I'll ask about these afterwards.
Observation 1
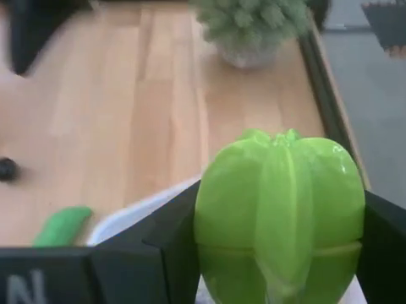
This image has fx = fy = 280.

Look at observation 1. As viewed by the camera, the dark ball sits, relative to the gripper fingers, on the left.
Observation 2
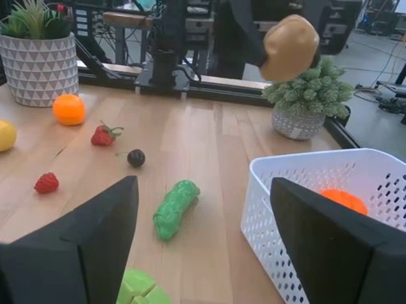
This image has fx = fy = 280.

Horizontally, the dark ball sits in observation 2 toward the left.
